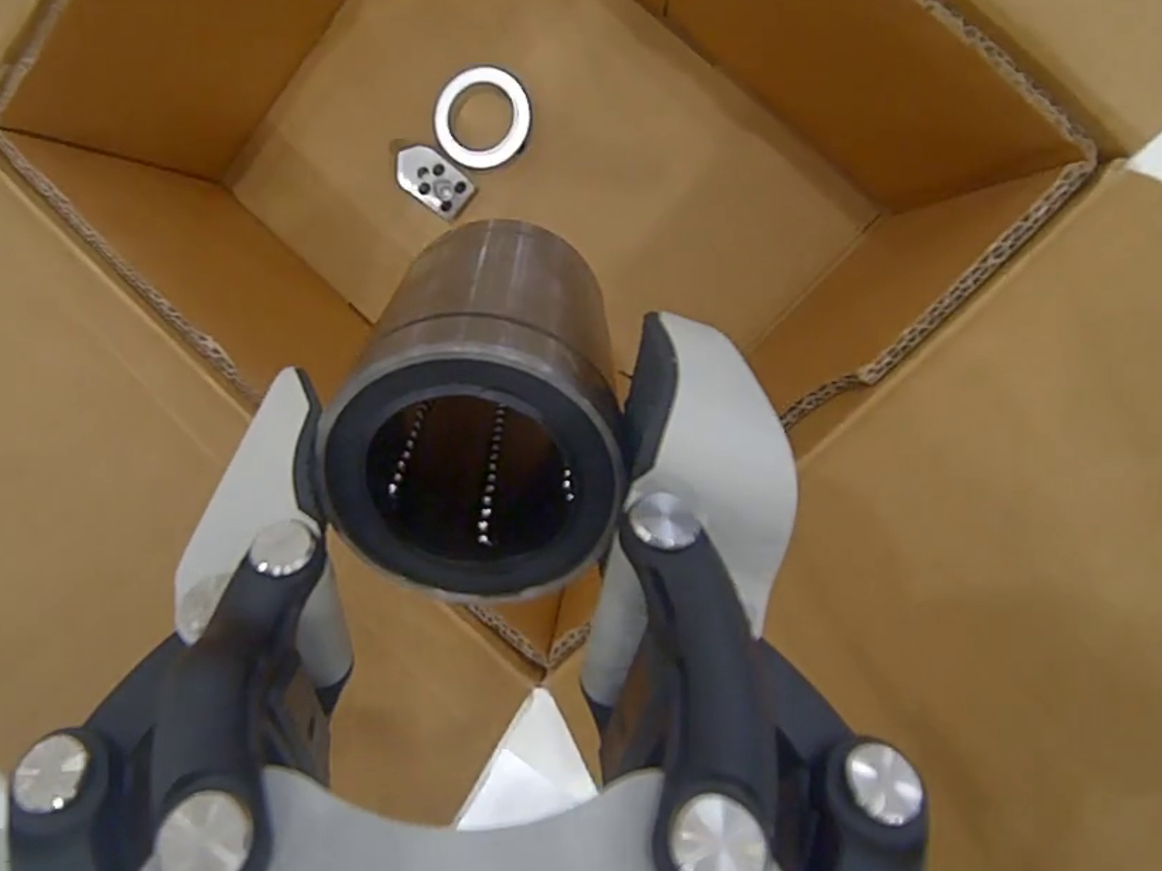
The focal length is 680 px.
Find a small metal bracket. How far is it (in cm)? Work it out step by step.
Position in the image: (431, 178)
Opposite edges: (396, 153), (467, 204)
Span in the image = √((467 - 396)² + (204 - 153)²) = 87 px
Actual span ≈ 4.5 cm
Depth = focal length × actual span / span in the image = 680 × 4.5 / 87 = 35.2 cm
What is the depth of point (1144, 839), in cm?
12.7
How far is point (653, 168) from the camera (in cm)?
34.3
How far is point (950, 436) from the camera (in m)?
0.177
